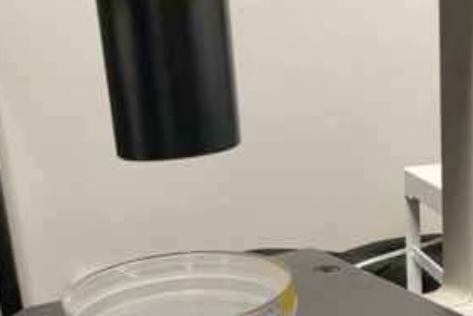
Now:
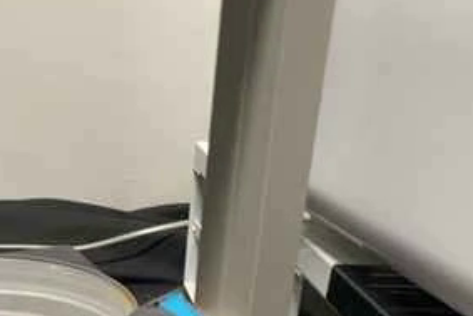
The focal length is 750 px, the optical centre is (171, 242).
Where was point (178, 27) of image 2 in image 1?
[373, 64]
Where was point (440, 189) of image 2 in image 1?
out of view
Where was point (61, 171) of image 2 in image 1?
[273, 218]
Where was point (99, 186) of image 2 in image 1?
[312, 229]
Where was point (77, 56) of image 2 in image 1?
[278, 107]
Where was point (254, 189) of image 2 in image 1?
out of view
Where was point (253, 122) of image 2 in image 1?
out of view
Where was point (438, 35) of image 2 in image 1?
out of view
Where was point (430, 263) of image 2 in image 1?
out of view
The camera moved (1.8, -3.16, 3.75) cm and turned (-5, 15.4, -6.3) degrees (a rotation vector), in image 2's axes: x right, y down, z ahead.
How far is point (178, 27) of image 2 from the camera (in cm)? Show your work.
Same point in image 1: (373, 64)
Lens distortion: small
With the camera's turn undone = (373, 64) rotated by (5, -15.4, 6.3) degrees = (191, 13)
Disparity in y = 13 - 27 = -14 px
Pixels from centre = 13 - 242 = -229 px
Depth = (focal length * move down - pixels from centre * move ahead) / disparity = (750 * (-3.16) - (-229) * 3.75) / (-14) = (-2370 - (-858.75)) / (-14) = -1511.25 / (-14) = 107.9 cm
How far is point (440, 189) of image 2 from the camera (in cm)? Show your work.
Same point in image 1: out of view, so can't triangulate
Estimated depth ~ 36.9 cm
